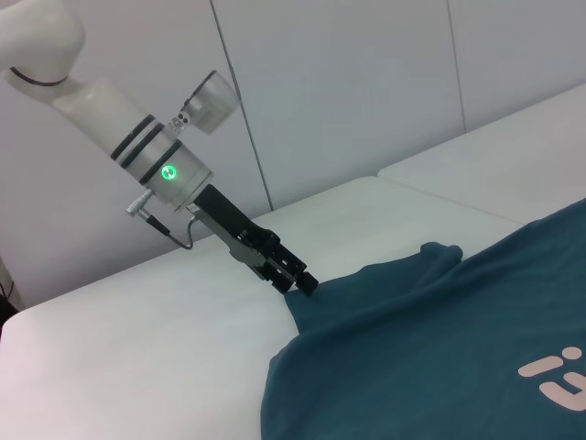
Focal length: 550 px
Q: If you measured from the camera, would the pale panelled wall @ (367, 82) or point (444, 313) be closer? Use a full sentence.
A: Between the pale panelled wall @ (367, 82) and point (444, 313), the one more in the foreground is point (444, 313).
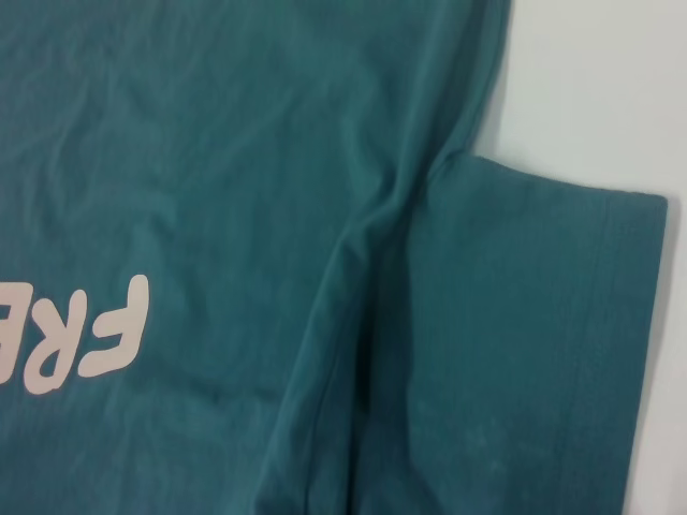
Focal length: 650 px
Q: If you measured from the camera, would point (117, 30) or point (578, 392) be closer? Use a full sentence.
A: Between point (117, 30) and point (578, 392), the one more in the foreground is point (578, 392).
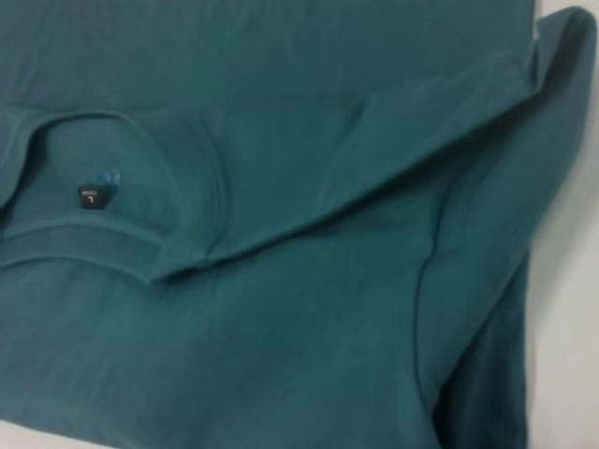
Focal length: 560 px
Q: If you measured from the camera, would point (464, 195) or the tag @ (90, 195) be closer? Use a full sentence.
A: Between point (464, 195) and the tag @ (90, 195), the one more in the foreground is point (464, 195).
